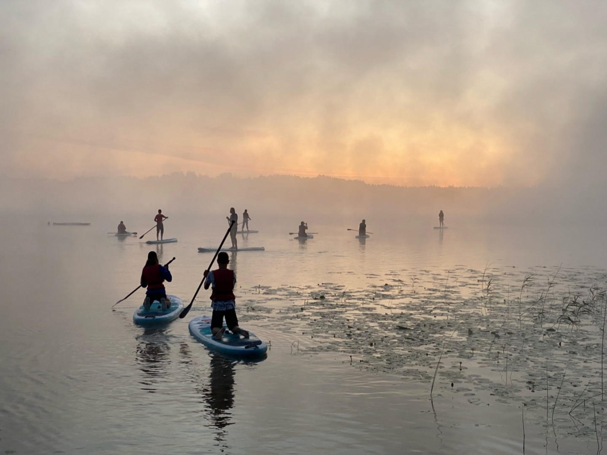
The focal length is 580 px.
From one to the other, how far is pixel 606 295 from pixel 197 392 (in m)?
13.9

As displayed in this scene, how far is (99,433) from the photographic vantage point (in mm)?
7192

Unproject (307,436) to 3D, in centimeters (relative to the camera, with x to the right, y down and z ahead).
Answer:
(4, 260, 721)

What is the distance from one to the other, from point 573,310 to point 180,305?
34.2ft

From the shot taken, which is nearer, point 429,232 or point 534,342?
point 534,342

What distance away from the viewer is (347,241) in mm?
47655

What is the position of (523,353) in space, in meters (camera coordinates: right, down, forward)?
(4.28, 2.44, 11.26)

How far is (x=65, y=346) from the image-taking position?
11455 millimetres

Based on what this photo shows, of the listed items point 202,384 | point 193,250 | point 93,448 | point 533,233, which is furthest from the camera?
point 533,233

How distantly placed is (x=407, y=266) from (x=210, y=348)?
57.2ft

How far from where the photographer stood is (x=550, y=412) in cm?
808

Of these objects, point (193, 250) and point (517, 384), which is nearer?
point (517, 384)

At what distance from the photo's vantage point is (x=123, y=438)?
7.04m

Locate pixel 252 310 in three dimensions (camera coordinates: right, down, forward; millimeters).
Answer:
(-1355, 2211, 15469)

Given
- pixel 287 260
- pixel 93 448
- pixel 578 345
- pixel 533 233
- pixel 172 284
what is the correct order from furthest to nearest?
pixel 533 233 > pixel 287 260 > pixel 172 284 > pixel 578 345 > pixel 93 448

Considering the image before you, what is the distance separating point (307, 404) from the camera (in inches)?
327

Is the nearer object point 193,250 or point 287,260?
point 287,260

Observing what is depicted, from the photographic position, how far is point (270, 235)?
180 ft

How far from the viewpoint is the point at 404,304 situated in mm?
16499

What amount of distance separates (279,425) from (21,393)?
407cm

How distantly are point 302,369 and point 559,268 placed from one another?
65.6 feet

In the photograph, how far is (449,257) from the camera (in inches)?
1278

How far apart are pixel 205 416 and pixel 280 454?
5.03 ft
